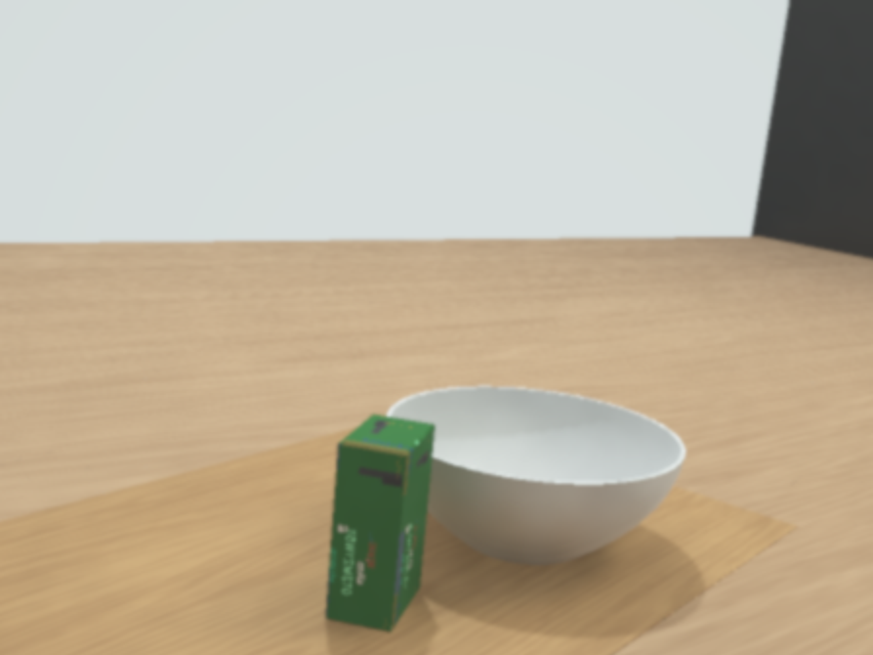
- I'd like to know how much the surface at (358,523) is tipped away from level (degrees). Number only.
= 90
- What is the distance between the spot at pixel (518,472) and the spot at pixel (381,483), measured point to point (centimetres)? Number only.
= 15
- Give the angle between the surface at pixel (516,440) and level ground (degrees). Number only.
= 55
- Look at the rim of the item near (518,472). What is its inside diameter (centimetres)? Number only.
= 12
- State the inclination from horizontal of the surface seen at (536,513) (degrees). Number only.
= 67
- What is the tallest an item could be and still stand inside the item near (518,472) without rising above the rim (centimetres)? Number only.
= 4
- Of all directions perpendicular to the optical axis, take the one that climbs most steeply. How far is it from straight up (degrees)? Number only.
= 13
